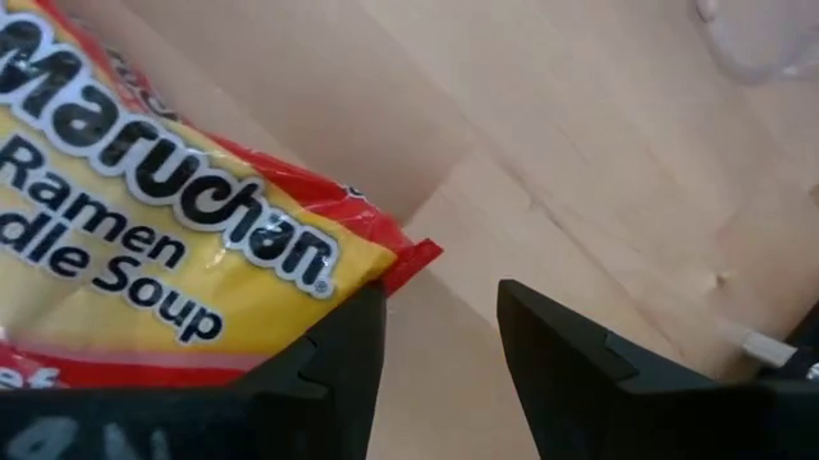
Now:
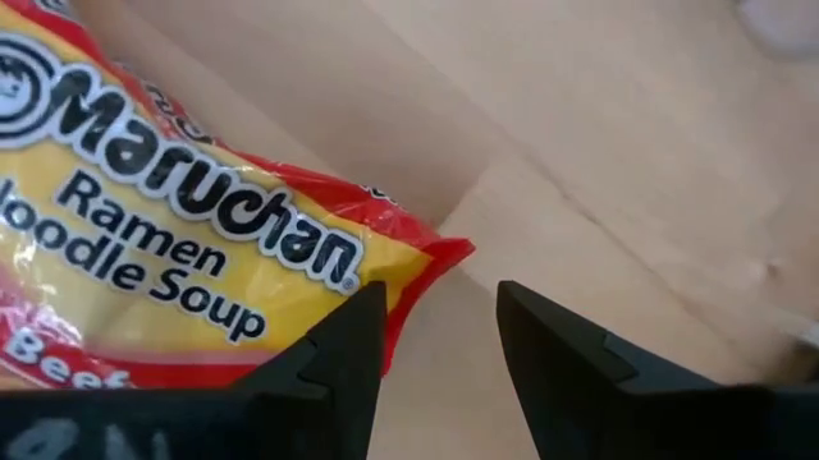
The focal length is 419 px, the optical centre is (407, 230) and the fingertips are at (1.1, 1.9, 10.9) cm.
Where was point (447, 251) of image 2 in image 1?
[418, 255]
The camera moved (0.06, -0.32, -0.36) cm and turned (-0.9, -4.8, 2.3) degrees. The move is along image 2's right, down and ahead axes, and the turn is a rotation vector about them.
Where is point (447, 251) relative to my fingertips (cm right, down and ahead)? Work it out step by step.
In image 1: (418, 255)
Lens distortion: small
Without the rotation = (418, 255) rotated by (0.9, 4.8, -2.3) degrees = (454, 247)
Parallax in x = 454 − 447 = 7 px, too small to triangulate
Depth by eye ≈ 11.6 cm
Right of the camera = (x − centre x) × depth / focal length = (447 − 407) × 11.6 / 419 = 1.1 cm
Down from the camera = (y − centre y) × depth / focal length = (251 − 230) × 11.6 / 419 = 0.6 cm
From the fingertips = (right, down, depth) − fingertips = (1.1, 0.6, 11.6) − (1.1, 1.9, 10.9) = (0.0, -1.3, 0.7) cm
Between the fingers? maybe
